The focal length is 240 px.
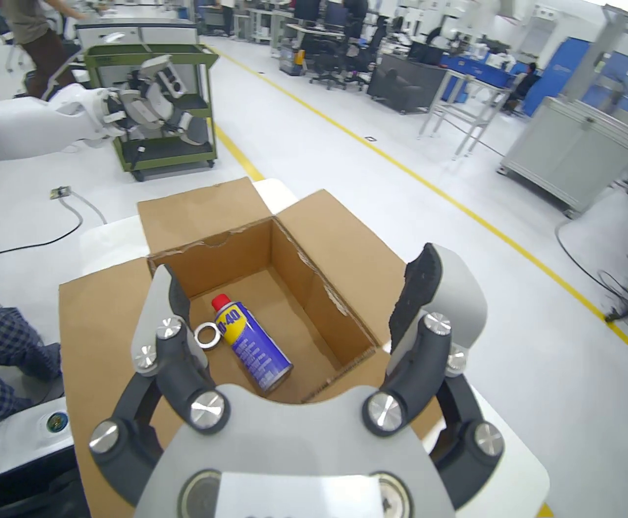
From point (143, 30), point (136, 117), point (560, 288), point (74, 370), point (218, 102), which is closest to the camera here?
point (74, 370)

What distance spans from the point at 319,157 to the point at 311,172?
288mm

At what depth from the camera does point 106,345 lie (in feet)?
0.90

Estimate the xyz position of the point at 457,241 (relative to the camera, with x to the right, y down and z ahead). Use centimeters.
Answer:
(110.2, -4.3, 168.9)

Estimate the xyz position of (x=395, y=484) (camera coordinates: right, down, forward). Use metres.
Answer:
(0.018, 0.050, 0.045)

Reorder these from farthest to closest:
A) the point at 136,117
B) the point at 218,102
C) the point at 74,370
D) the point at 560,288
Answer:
the point at 218,102, the point at 560,288, the point at 136,117, the point at 74,370

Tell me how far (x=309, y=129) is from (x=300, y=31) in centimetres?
195.0

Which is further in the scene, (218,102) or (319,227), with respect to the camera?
(218,102)

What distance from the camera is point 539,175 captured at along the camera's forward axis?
2282mm

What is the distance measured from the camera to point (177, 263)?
1.335 ft

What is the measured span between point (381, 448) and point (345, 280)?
326 mm

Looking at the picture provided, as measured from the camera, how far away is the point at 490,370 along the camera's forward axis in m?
1.08

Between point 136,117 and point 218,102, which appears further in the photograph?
point 218,102

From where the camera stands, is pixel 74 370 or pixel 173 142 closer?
pixel 74 370

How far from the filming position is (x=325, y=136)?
251.4 centimetres

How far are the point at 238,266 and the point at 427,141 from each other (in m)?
3.24

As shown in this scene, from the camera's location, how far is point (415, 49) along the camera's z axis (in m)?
3.10

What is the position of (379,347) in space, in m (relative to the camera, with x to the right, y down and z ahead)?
(0.099, 0.140, 0.322)

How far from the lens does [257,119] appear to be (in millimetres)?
2493

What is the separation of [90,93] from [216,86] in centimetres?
323.7

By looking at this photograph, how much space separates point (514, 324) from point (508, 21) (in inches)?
219.65

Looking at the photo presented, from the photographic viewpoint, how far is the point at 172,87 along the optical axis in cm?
43.0

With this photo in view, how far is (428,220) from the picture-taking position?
1815mm
